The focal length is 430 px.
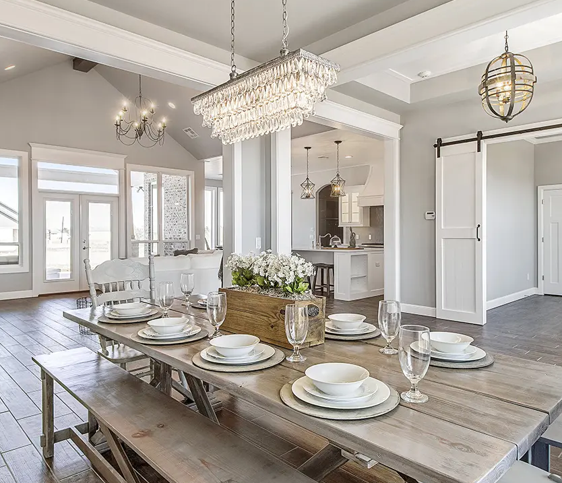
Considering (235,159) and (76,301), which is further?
(76,301)

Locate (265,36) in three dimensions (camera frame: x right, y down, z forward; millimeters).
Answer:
(-133, -1790, 3819)

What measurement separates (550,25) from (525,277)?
16.0ft

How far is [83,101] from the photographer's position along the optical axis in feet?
30.2

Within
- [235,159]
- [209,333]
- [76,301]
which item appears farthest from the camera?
[76,301]

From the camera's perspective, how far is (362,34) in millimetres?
3686

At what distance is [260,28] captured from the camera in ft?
12.0

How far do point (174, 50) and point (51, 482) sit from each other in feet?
10.5

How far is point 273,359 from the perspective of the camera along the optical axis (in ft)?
4.93

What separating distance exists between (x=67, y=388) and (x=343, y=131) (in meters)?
6.28

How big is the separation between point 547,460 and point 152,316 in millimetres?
1852

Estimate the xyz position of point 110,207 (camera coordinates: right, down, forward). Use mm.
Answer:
(-3761, -736, 9665)

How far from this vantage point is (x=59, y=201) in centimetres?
899

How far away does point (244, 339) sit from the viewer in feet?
5.38

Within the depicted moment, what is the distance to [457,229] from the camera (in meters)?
5.45

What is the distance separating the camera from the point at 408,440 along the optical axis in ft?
3.06

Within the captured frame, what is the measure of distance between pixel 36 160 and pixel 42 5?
6.33 m

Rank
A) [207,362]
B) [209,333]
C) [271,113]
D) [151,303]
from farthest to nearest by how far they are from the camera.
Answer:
[151,303] → [271,113] → [209,333] → [207,362]

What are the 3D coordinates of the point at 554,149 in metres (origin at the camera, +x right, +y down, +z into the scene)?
(4.94, -1.66, 7.54)

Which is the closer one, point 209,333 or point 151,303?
point 209,333

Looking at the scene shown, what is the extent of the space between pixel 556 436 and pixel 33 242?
9160mm

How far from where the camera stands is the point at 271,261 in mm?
1762
